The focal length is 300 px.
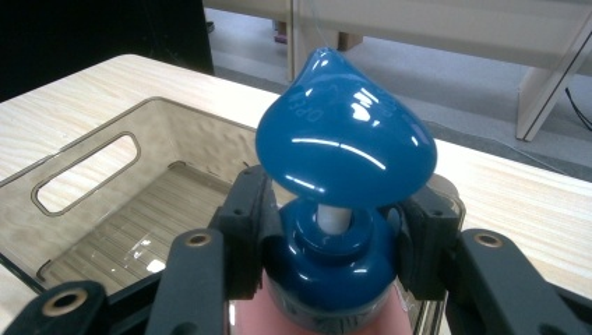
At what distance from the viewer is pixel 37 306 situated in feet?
0.170

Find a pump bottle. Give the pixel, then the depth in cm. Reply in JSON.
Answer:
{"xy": [345, 140], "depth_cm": 6.1}

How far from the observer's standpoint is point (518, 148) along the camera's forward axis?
4.522ft

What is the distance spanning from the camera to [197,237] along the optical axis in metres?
0.068

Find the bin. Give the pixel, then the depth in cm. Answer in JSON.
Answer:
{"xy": [91, 168], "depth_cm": 31.0}

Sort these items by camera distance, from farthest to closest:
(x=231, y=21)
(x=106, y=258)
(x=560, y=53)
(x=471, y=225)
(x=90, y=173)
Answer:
(x=231, y=21), (x=560, y=53), (x=90, y=173), (x=471, y=225), (x=106, y=258)

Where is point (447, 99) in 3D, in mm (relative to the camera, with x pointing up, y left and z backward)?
(376, -845, -1680)

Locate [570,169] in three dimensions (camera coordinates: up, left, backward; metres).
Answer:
(-0.009, -1.162, -1.274)

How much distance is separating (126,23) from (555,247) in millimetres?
1408

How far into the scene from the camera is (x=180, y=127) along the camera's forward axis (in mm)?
276

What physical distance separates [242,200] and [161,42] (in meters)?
1.468

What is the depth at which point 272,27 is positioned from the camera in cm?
241.6

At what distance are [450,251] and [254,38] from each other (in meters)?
2.430

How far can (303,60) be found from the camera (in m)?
1.685

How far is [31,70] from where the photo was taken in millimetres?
903

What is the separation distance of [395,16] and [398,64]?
69.2 centimetres

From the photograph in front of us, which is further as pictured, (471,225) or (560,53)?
(560,53)

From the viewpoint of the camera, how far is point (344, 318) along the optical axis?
0.079 metres

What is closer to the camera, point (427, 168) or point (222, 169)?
point (427, 168)
